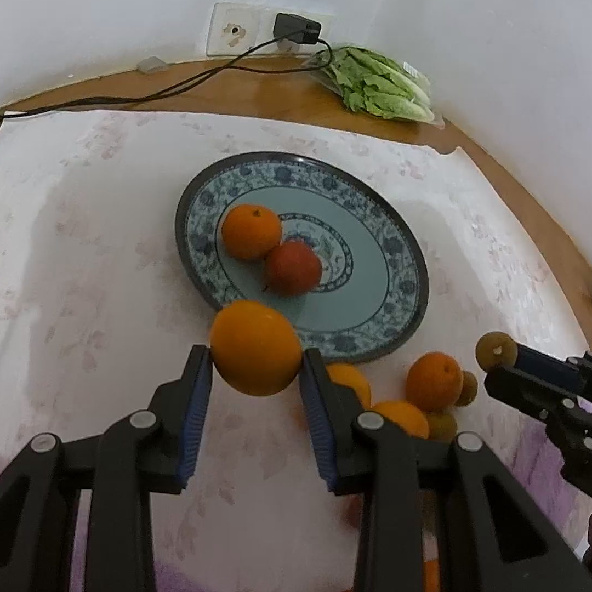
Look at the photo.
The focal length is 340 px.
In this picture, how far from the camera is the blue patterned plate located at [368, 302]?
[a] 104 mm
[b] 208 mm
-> [b]
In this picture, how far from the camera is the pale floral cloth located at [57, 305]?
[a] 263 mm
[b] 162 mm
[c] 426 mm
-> [b]
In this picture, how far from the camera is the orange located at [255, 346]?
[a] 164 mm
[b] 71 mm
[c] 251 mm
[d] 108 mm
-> [d]
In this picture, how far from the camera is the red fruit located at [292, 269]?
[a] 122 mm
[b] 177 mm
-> [b]
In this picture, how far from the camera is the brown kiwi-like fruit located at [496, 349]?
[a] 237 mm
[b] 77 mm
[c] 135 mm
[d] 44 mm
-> [c]
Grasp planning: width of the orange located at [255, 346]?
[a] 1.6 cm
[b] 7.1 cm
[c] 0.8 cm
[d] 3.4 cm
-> [d]
